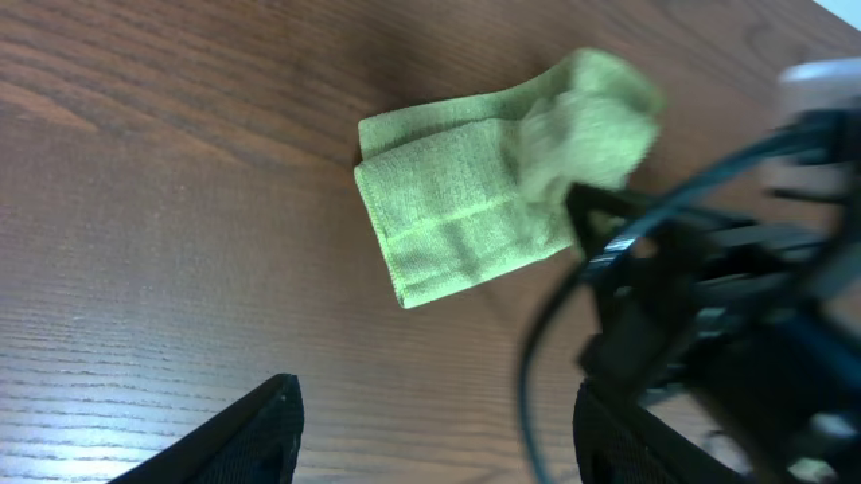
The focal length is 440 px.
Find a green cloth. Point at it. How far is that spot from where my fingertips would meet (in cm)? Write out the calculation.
Where the fingertips would meet: pixel (430, 396), depth ≈ 9.5 cm
Green cloth: pixel (476, 159), depth ≈ 31.0 cm
Forward = object depth - fingertip depth = 31.0 - 9.5 = 21.5 cm
Right of the fingertips ≈ 3.1 cm
Down from the fingertips ≈ -9.3 cm
Total distance = √(forward² + right² + down²) = √(21.5² + 3.1² + (-9.3)²) = 23.6 cm
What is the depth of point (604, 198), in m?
0.197
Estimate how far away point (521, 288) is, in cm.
33.3
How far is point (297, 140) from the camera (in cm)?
27.5
